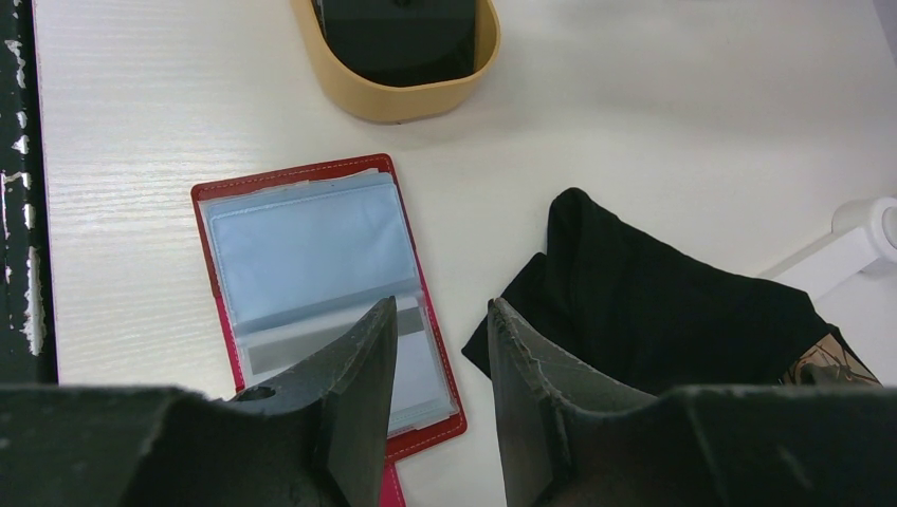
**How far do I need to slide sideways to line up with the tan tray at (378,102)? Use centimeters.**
3.4 cm to the left.

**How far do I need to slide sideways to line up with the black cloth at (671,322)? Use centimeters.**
13.1 cm to the right.

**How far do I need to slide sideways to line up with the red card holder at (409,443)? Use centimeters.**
1.7 cm to the left.

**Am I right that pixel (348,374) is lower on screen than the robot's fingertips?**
Yes.

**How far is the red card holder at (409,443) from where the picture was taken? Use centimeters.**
22.8 cm.

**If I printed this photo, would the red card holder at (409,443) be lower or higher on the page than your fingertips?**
Lower.

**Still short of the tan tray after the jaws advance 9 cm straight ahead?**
Yes.

